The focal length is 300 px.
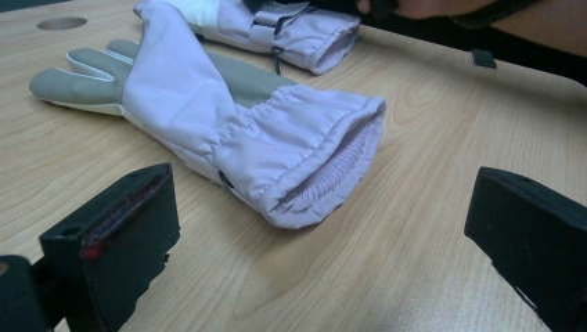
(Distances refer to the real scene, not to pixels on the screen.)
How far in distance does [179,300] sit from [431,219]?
0.13m

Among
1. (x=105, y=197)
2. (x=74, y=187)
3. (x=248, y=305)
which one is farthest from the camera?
(x=74, y=187)

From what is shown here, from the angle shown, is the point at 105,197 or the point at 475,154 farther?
the point at 475,154

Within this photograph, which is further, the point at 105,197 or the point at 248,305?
the point at 248,305

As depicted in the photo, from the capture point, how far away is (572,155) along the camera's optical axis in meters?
0.21

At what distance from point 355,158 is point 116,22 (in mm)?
360

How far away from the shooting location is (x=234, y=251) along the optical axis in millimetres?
139

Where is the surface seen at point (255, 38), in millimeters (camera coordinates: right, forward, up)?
(-37, 286, 123)

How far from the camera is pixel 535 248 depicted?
0.222ft

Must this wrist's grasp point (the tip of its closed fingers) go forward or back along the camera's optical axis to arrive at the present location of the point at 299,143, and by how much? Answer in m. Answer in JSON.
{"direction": "forward", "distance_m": 0.034}

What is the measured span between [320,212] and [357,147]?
41 millimetres

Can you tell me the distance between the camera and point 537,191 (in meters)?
0.07

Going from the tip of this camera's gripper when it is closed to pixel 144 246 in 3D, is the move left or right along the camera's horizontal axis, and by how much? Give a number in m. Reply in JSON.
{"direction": "left", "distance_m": 0.045}

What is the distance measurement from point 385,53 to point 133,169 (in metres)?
0.28

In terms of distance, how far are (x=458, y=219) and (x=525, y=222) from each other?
0.10m

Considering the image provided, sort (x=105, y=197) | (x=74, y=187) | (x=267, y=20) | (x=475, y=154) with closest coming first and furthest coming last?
(x=105, y=197) < (x=74, y=187) < (x=475, y=154) < (x=267, y=20)

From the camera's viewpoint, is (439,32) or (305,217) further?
(439,32)

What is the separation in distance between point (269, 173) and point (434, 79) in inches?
8.98

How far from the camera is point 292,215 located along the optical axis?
13.6 centimetres

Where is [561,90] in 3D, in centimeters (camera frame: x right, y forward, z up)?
(25.2, 28.1, 7.1)

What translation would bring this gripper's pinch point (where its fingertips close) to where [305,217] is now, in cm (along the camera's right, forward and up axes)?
(-0.4, 2.8, -1.7)

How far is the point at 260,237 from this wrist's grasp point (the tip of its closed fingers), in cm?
4.9

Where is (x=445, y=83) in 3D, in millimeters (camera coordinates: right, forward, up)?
(142, 280, 77)

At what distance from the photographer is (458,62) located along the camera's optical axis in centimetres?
31.7

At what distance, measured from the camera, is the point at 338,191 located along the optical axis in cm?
15.7

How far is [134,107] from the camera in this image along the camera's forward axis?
6.79 inches

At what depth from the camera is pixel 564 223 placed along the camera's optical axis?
6.1 centimetres
